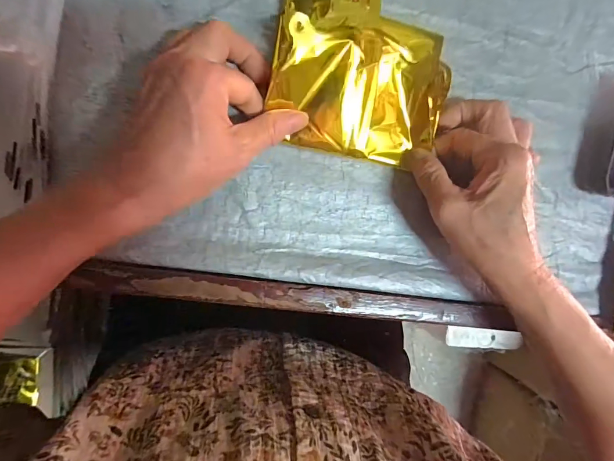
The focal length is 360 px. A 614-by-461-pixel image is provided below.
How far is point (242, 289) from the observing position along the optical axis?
275 millimetres

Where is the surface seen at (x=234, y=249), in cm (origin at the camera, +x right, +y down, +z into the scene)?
(-5.6, 1.5, 28.0)

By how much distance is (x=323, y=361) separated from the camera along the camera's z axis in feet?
1.05

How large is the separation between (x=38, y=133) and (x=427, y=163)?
0.28 metres

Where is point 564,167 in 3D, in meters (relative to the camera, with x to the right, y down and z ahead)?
(0.239, -0.058, 0.332)

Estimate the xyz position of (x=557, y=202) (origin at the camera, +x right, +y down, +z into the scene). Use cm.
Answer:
(23.2, -2.6, 33.1)

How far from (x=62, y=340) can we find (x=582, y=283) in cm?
79.1

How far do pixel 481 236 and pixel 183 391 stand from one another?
23.3 centimetres

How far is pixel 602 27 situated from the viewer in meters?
0.33

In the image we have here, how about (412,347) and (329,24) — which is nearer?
(329,24)

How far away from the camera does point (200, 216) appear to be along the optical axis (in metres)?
0.28

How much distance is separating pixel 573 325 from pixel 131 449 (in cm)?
29.4

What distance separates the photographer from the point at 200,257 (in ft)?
0.90

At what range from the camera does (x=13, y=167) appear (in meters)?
0.25

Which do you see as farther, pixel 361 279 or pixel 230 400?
pixel 361 279

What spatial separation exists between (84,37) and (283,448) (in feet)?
1.01

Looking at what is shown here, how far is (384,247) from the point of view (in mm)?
306

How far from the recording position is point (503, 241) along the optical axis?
0.794 feet

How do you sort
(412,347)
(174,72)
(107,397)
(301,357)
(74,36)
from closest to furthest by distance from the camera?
(174,72) → (107,397) → (74,36) → (301,357) → (412,347)

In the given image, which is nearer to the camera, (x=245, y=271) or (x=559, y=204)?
(x=245, y=271)

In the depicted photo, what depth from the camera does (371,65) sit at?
27.2cm

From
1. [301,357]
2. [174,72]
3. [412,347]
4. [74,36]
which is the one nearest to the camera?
[174,72]

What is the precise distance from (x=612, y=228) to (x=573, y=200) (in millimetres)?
50
